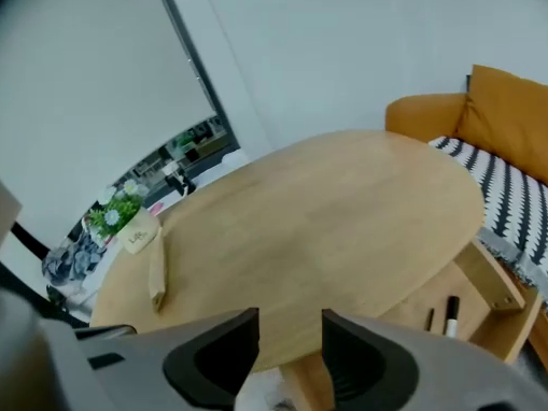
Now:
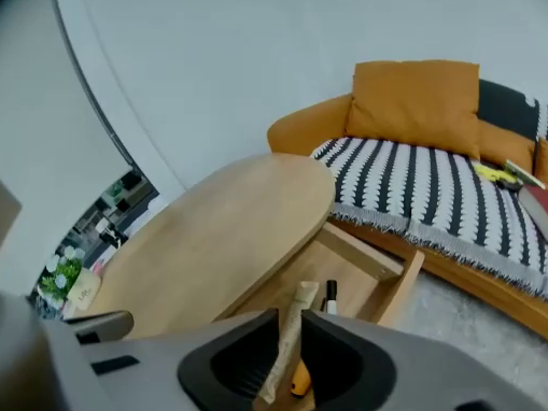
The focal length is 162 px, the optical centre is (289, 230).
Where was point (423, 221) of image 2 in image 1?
[532, 258]
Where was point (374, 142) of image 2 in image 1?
[486, 155]
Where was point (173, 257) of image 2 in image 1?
[277, 221]
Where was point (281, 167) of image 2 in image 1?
[409, 150]
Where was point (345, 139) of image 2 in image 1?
[456, 140]
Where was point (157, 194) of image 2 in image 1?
[237, 148]
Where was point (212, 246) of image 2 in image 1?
[342, 221]
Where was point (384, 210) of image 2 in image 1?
[501, 233]
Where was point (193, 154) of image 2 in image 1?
[289, 113]
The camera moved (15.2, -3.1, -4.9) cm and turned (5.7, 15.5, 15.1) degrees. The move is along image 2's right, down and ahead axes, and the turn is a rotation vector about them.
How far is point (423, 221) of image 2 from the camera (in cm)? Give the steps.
Same point in image 1: (532, 258)
Lens distortion: too large to triangulate
Estimated depth ~ 30.3 cm
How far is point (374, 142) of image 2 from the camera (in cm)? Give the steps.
Same point in image 1: (486, 155)
Lens distortion: too large to triangulate
Estimated depth ~ 54.8 cm
